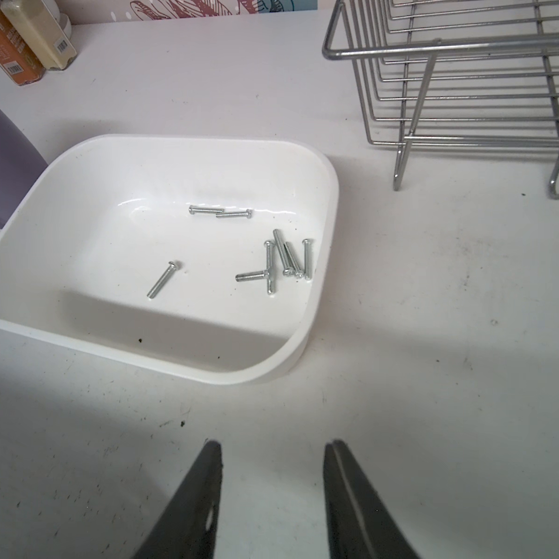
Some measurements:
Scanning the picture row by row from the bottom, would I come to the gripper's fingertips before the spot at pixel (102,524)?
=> no
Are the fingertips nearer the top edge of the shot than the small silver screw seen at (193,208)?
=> no
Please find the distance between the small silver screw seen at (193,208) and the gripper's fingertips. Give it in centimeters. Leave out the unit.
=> 23.8
